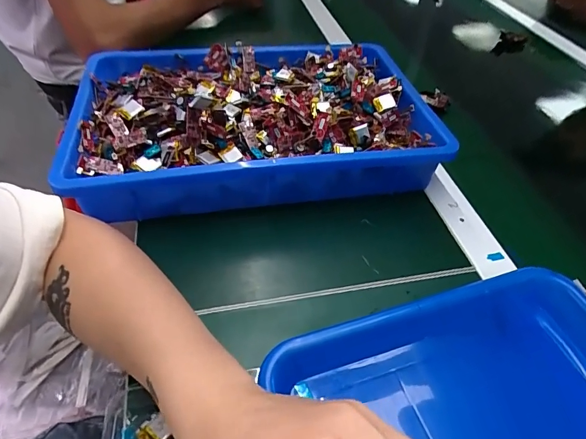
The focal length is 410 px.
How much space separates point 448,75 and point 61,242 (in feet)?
3.99

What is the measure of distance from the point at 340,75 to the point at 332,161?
0.18 meters

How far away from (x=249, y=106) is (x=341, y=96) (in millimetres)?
104

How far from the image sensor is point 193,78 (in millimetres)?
501

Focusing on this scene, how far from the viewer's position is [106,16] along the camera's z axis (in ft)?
2.20

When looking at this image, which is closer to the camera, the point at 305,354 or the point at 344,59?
the point at 305,354

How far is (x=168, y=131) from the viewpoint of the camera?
0.42 meters

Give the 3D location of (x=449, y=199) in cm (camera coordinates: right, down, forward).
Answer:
(16.5, -2.1, 42.4)

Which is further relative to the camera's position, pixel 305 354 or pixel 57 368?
pixel 57 368

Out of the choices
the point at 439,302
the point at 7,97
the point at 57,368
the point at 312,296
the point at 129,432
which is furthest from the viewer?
the point at 7,97

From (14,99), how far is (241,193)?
3.940ft

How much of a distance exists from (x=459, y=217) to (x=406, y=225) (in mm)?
55

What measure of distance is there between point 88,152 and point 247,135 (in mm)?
156

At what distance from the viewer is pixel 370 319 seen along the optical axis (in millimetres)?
275

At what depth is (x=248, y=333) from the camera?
0.34m

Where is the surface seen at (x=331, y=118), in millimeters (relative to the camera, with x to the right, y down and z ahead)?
(38, -99, 397)

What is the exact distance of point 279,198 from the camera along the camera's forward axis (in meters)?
0.40

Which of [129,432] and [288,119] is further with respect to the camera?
[288,119]

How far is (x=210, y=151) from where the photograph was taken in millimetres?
414

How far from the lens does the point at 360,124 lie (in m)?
0.41

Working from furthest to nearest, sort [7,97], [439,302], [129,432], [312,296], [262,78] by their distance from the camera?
[7,97], [262,78], [312,296], [439,302], [129,432]

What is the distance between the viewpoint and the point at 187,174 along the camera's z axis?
34.9cm

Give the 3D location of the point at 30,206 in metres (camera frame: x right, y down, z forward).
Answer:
(-0.182, -0.009, 0.283)
